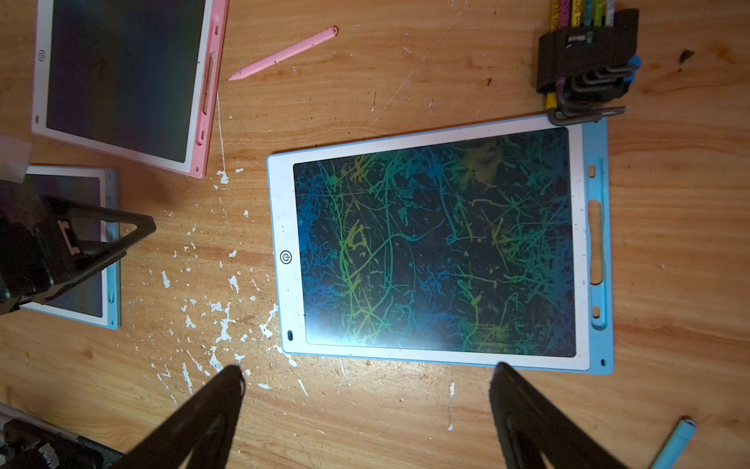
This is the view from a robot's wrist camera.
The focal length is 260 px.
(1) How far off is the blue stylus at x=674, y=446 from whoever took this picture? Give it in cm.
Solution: Looks like 19.2 centimetres.
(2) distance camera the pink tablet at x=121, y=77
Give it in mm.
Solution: Somewhere near 312 millimetres.
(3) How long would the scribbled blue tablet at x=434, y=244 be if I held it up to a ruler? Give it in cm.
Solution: Roughly 28.4 centimetres.
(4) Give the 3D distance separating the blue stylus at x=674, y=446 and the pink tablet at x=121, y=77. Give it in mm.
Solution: About 619 millimetres.
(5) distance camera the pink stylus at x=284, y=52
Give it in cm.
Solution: It's about 25.6 centimetres away.
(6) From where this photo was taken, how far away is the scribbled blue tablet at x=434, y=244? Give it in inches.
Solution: Estimated at 9.0 inches.
